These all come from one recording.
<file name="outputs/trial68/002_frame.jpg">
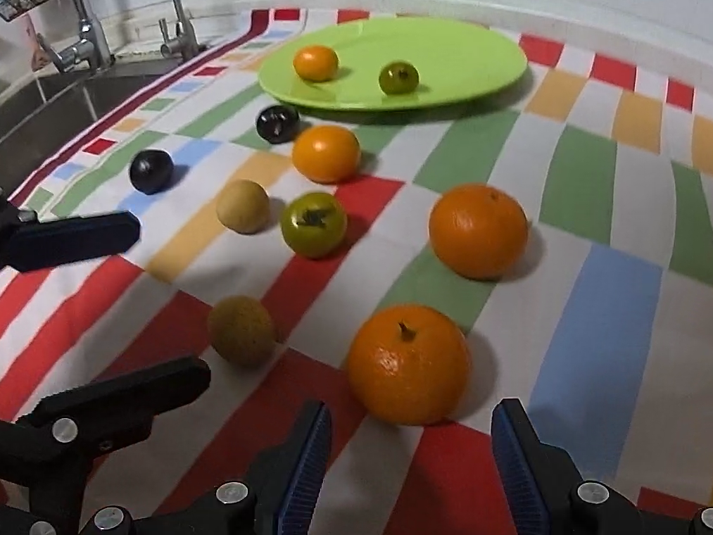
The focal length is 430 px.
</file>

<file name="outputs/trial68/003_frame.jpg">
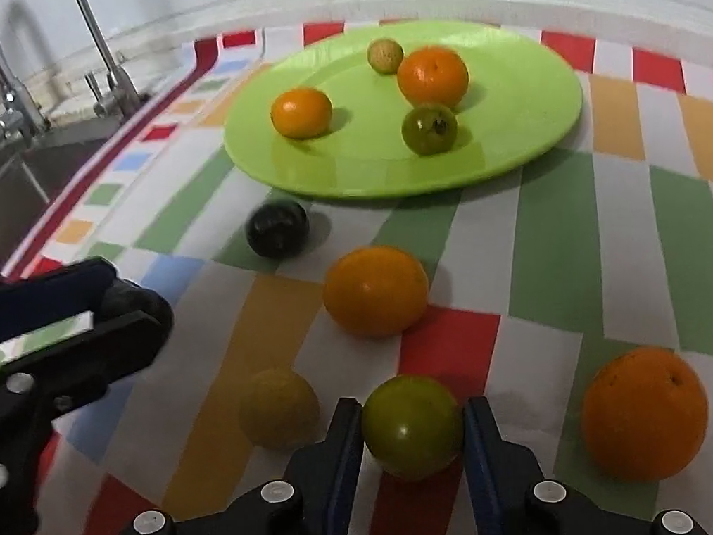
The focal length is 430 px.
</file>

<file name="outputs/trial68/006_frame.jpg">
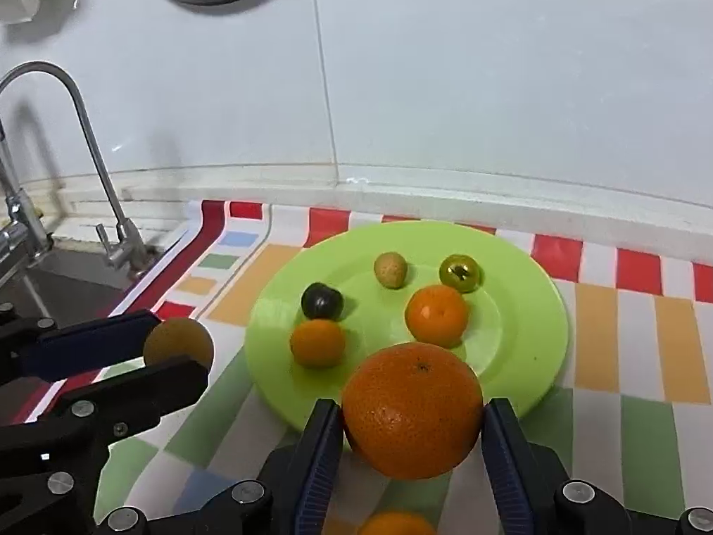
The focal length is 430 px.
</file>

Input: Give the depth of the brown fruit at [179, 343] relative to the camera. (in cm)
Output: 13.6 cm
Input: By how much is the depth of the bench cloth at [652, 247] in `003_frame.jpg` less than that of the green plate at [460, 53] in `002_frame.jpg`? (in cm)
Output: 16.4 cm
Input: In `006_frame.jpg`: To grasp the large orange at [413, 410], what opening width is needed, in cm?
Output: 3.8 cm
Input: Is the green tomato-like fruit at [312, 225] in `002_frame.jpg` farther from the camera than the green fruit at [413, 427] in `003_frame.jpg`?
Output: Yes
